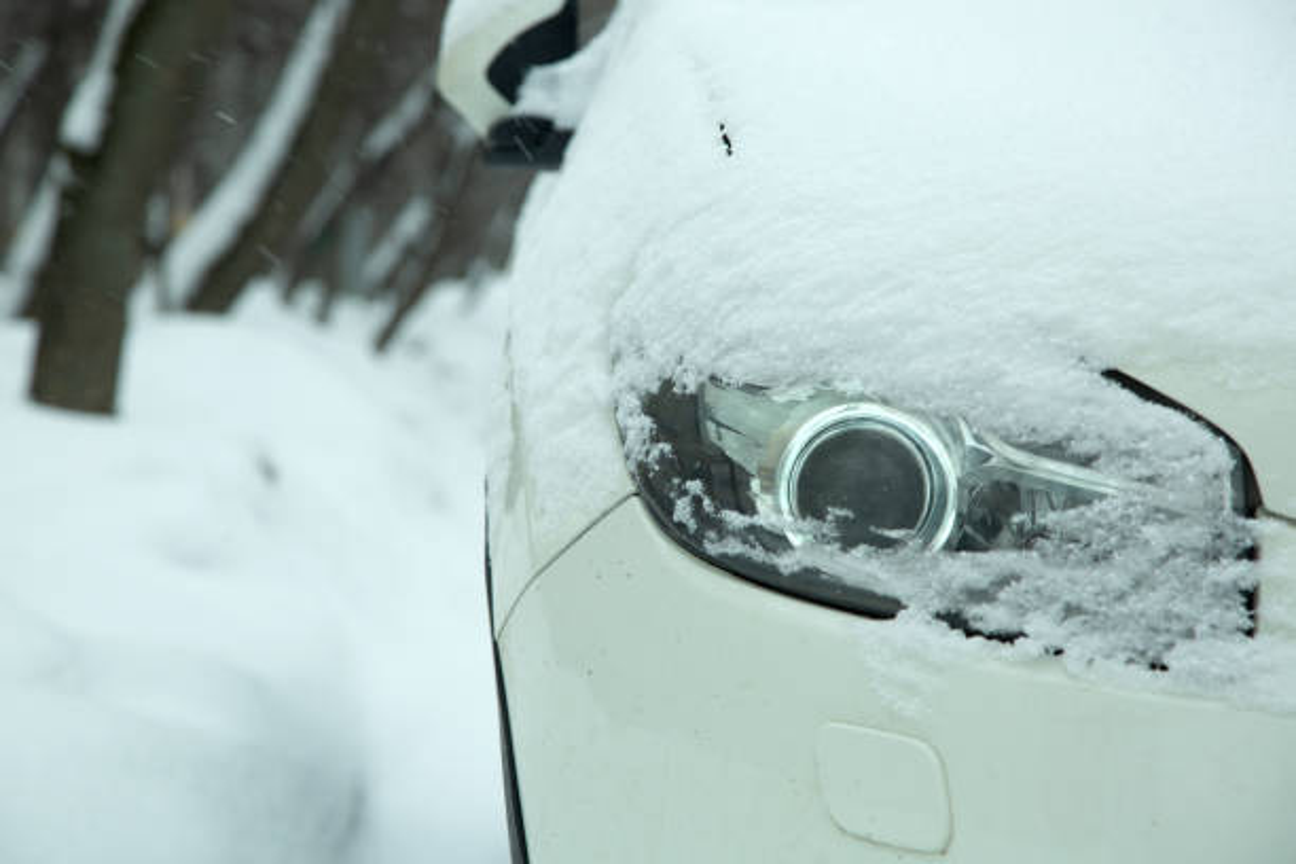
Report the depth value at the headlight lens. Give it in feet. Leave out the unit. 4.1
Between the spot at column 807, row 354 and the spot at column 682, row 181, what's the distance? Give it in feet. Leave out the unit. 0.7
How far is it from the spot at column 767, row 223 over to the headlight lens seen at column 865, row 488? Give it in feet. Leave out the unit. 0.7
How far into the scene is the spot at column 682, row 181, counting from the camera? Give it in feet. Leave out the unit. 4.6
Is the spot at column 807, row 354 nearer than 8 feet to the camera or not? Yes
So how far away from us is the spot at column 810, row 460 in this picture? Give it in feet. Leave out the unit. 4.2
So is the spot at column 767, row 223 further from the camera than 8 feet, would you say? No
